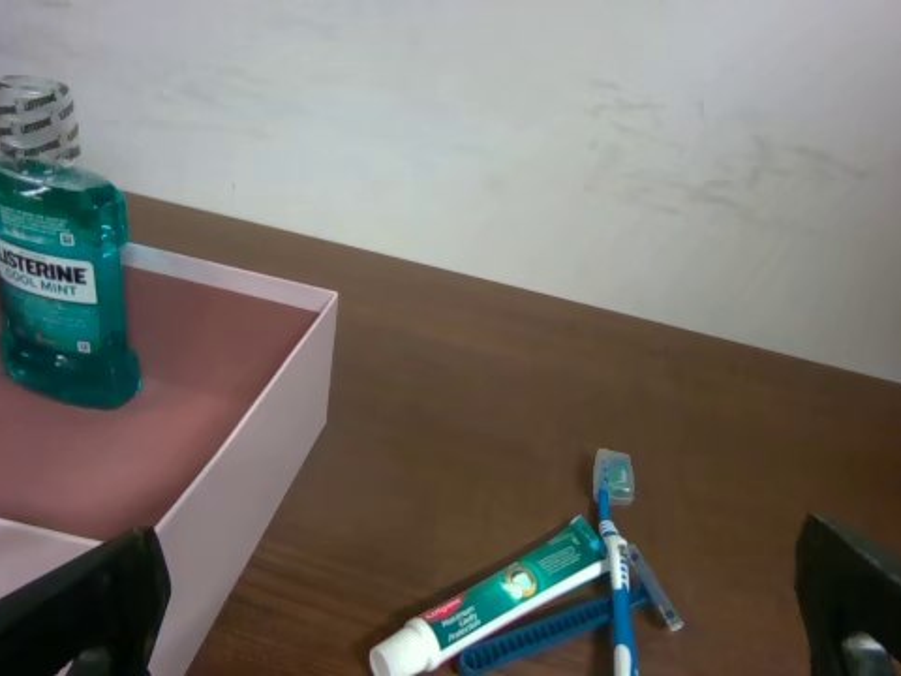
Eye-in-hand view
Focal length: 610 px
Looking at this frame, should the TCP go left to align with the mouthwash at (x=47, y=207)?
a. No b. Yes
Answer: b.
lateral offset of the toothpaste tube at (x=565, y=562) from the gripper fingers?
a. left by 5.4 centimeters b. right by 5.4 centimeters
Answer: b.
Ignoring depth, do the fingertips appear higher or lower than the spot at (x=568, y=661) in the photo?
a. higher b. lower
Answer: a.
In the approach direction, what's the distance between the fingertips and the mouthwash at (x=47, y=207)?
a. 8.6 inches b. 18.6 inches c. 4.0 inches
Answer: a.
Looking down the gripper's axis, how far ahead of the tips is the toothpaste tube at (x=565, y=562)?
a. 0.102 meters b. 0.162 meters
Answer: b.
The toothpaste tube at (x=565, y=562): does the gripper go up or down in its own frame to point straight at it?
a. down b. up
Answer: a.
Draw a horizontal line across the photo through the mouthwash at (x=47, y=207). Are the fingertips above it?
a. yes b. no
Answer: b.
